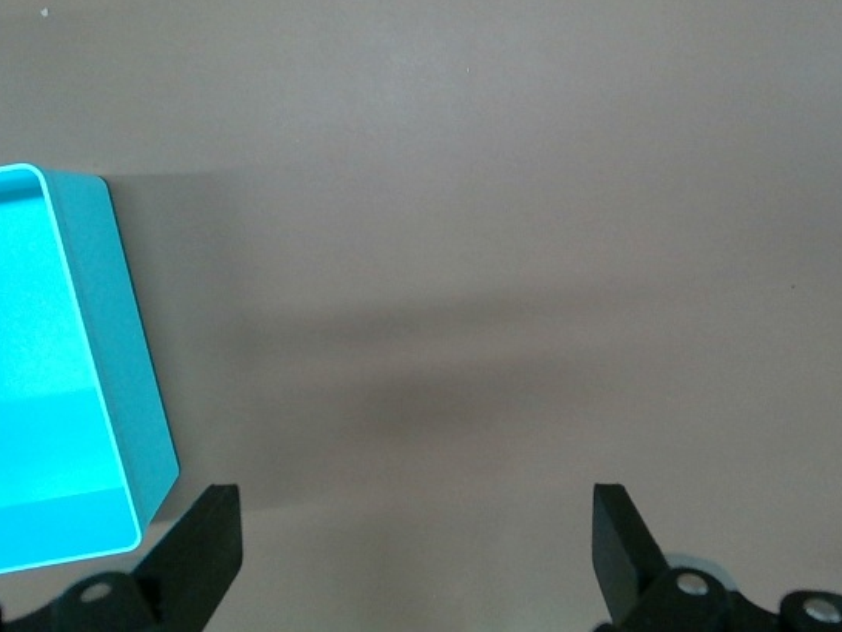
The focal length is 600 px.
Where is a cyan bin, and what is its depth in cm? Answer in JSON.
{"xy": [67, 450], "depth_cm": 58.8}
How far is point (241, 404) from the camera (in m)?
0.588
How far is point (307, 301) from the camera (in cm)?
57.1
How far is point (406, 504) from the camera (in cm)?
61.4
